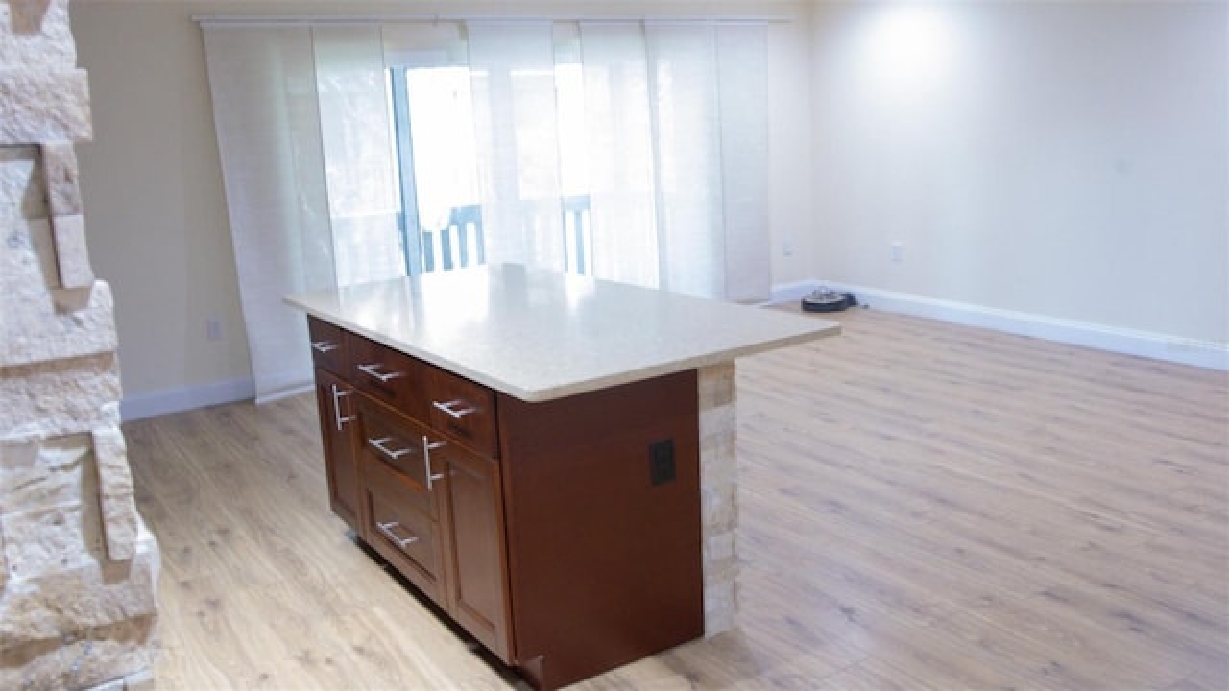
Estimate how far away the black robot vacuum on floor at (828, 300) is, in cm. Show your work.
Endpoints: (800, 300), (857, 300)
Real span ≈ 39.8 cm
Apparent span = 857 − 800 = 57 px
Focal length ≈ 1030 px
Depth = focal length × real span ÷ apparent span = 1030 × 39.8 ÷ 57 = 719.2 cm
